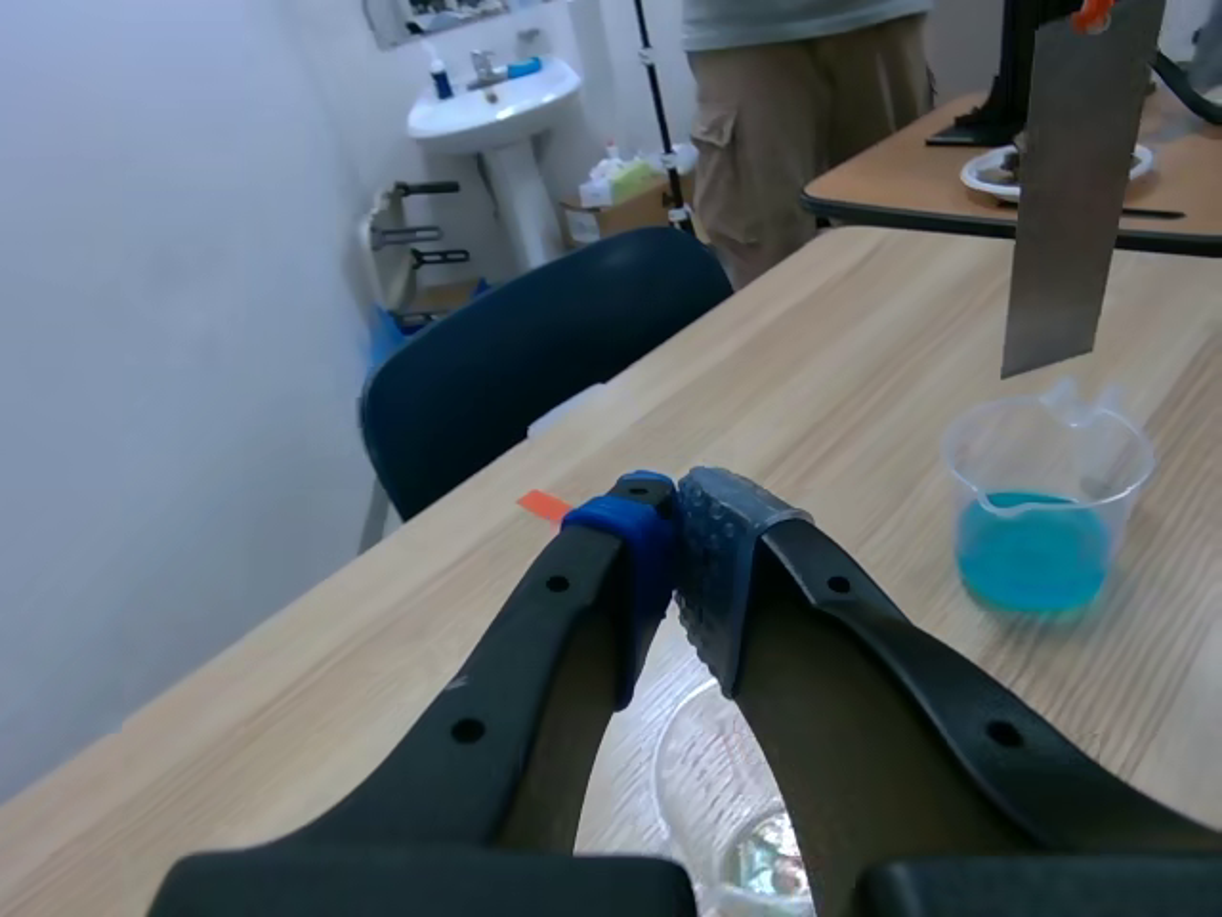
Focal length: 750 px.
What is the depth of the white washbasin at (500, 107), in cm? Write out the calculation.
Real size ~ 55.8 cm
Edge pixels: (409, 131), (578, 88)
Apparent size = sqrt((578 - 409)**2 + (131 - 88)**2) = 174 px
Depth = focal length * real size / apparent size = 750 * 55.8 / 174 = 240.5 cm
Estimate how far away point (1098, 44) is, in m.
0.25
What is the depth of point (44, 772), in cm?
74.8
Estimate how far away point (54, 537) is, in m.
0.82
